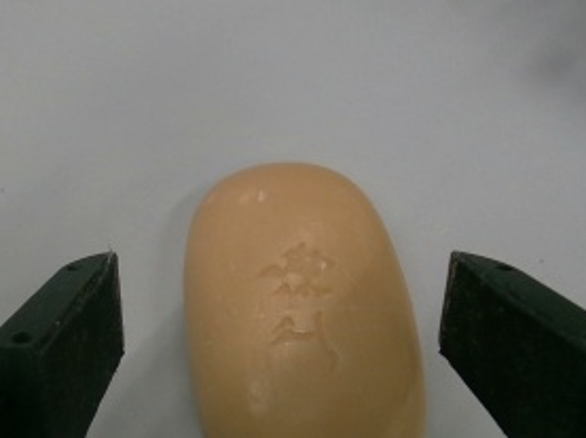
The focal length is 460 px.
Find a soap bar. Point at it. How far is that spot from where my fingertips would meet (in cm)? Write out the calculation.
Where the fingertips would meet: at (272, 284), depth ≈ 11.4 cm
Soap bar: at (305, 365), depth ≈ 10.7 cm
Ahead = object depth − fingertip depth = 10.7 − 11.4 = -0.7 cm
Right of the fingertips ≈ 0.7 cm
Down from the fingertips ≈ 1.8 cm
Straight-line distance = √(ahead² + right² + down²) = √((-0.7)² + 0.7² + 1.8²) = 2.1 cm
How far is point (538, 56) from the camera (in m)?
0.175
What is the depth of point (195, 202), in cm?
14.9
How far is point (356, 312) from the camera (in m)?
0.112
